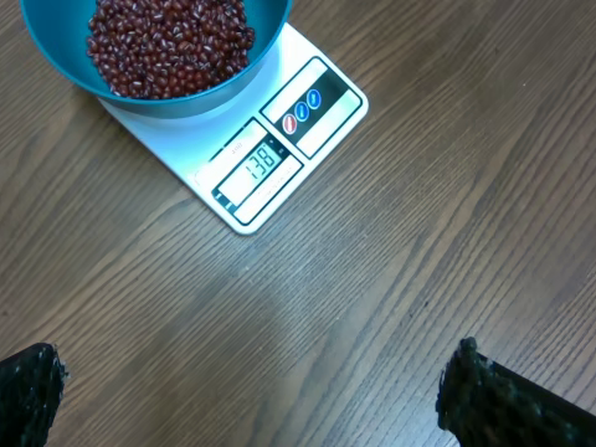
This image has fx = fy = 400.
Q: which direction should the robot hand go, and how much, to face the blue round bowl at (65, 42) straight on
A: Left: 13 centimetres, up: 6 centimetres
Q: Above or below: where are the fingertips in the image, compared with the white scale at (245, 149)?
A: Below
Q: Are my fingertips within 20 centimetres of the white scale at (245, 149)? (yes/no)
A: No
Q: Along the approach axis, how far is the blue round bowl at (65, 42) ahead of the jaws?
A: 22 centimetres
